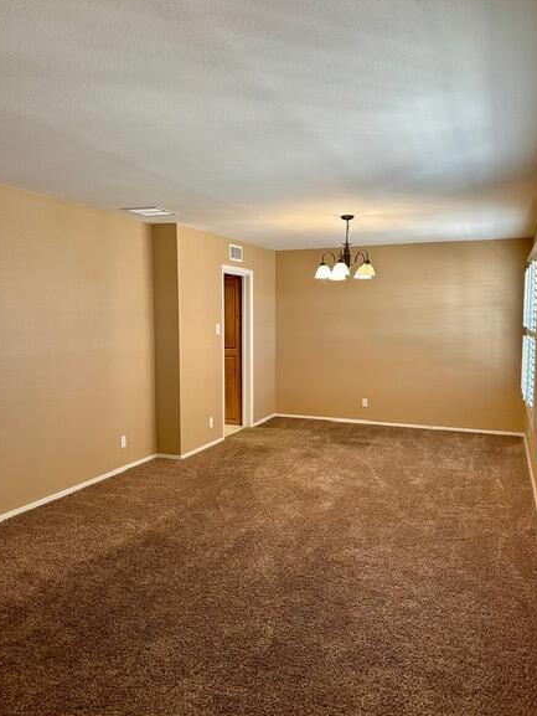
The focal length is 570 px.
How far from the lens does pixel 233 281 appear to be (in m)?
7.50

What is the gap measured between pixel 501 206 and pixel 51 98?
147 inches

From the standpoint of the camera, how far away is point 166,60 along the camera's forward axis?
2.04 m

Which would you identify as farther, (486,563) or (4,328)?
(4,328)

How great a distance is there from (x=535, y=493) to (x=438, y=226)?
2.80m

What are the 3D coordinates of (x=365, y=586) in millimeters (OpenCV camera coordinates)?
(547, 1292, 3201)

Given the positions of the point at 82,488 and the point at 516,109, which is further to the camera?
the point at 82,488

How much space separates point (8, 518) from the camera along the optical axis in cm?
418

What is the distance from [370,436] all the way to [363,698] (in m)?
4.90

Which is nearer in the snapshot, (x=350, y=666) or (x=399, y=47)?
(x=399, y=47)

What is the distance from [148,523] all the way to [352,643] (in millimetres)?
1987

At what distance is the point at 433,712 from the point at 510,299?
5.72 meters

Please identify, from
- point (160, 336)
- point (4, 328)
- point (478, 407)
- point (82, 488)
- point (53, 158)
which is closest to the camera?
point (53, 158)

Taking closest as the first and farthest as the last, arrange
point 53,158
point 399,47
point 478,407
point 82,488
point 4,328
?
point 399,47
point 53,158
point 4,328
point 82,488
point 478,407

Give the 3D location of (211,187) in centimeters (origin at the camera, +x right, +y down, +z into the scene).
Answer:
(-41, -122, 411)

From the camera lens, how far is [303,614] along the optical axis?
289 cm

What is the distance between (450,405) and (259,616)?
514cm

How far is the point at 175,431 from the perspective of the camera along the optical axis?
5.86 meters

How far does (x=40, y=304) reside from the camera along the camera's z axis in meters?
4.44

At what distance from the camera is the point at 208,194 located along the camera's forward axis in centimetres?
432

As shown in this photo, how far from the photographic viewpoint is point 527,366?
553 centimetres

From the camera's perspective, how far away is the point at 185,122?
8.92 feet

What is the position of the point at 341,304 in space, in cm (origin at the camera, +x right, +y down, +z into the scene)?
(101, -73, 786)
